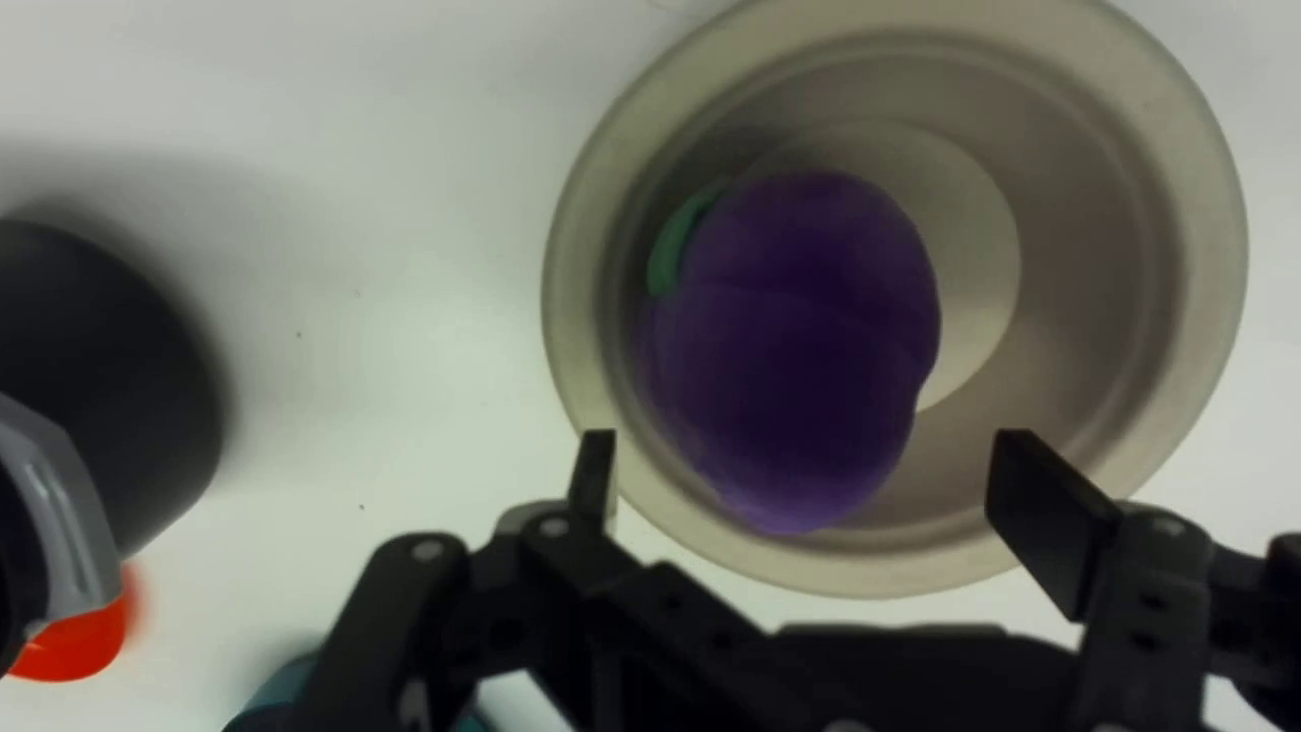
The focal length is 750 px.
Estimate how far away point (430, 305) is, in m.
0.229
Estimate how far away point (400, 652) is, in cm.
9.0
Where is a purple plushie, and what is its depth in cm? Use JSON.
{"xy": [793, 328], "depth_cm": 14.4}
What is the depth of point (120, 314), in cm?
21.7
